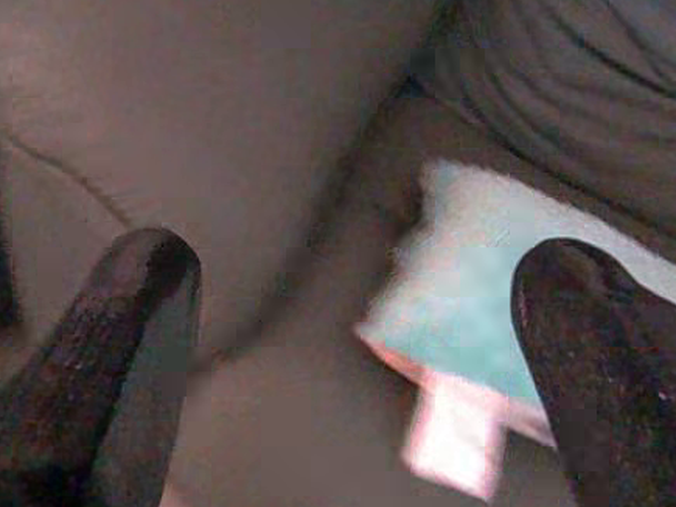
Input: Please report the distance between the lens and the spot at pixel <333, 467>.
Output: Around 0.404 metres.
Input: Please report the distance between the lens and the spot at pixel <215, 388>.
Output: Around 0.412 metres.
Input: Please report the distance between the lens and the spot at pixel <383, 456>.
Output: Around 0.401 metres.
Input: Please report the distance between the lens and the spot at pixel <132, 324>.
Output: Around 0.071 metres.
